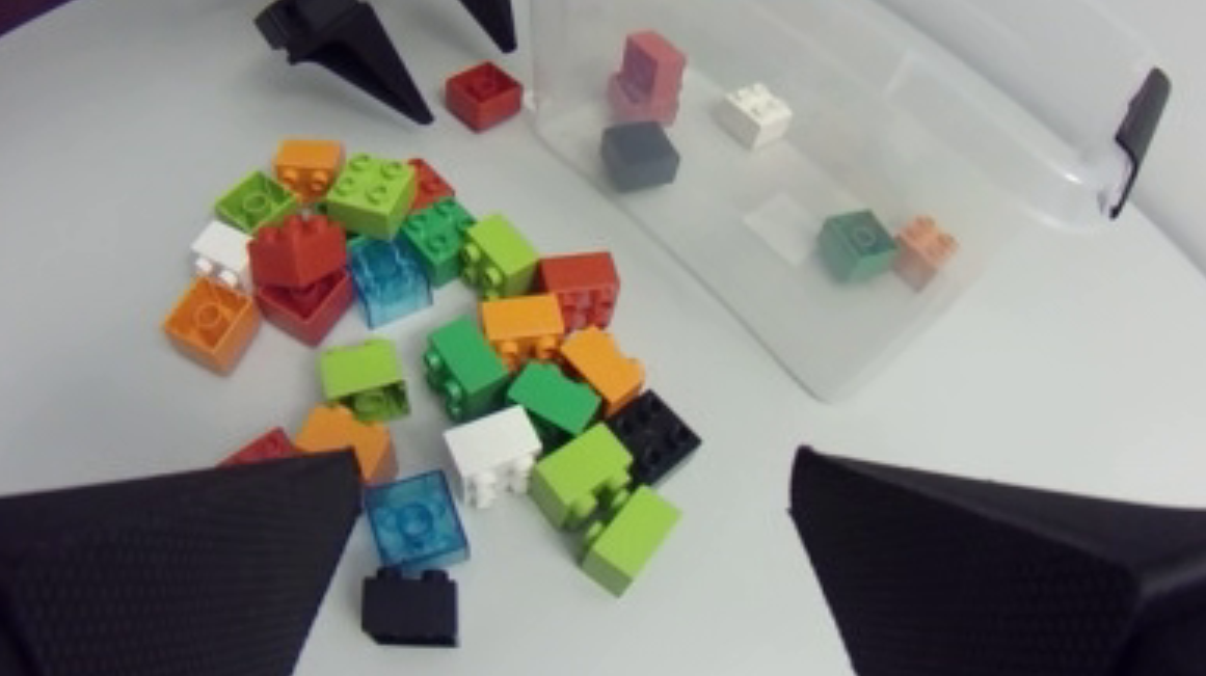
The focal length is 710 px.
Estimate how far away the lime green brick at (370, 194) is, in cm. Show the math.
Real size ≈ 3.6 cm
Edge pixels: (352, 231), (388, 159)
Size in the image = √((388 - 352)² + (231 - 159)²) = 80 px
Depth = focal length × real size / size in the image = 710 × 3.6 / 80 = 31.9 cm
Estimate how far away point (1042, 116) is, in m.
0.295
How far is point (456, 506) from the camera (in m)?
0.264
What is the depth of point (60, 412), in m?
0.255
